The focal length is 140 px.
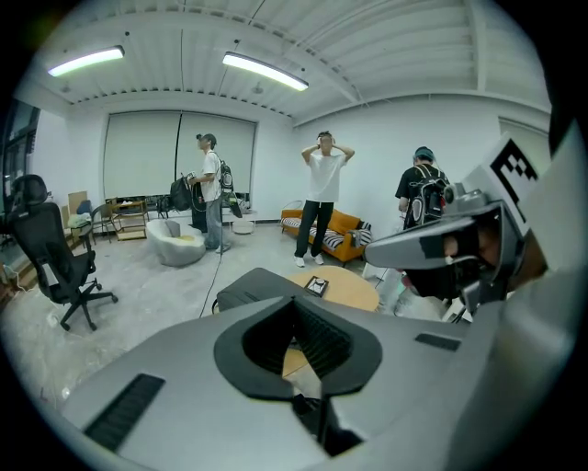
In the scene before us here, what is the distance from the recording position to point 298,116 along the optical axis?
9.519 feet

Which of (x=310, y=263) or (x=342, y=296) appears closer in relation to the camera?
(x=342, y=296)

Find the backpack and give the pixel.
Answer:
(250, 285)

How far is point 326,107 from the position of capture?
219.0cm

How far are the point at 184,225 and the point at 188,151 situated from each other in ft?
5.417

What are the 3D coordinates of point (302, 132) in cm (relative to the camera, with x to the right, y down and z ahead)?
(24.1, -248.2, 297.4)

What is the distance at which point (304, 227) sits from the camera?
1753 millimetres

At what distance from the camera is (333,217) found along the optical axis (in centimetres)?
233.0

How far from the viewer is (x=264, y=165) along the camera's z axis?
10.205 feet

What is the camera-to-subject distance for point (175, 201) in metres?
1.405

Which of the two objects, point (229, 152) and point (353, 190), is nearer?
point (353, 190)

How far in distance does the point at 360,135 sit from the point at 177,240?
9.978 feet

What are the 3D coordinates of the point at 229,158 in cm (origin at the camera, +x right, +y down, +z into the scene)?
(-142.8, -166.0, 273.5)

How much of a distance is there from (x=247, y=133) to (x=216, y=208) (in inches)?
90.69

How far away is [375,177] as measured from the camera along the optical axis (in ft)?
6.018

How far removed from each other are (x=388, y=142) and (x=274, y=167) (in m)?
2.526

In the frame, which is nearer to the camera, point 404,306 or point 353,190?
point 404,306

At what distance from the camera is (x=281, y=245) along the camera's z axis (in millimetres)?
2401
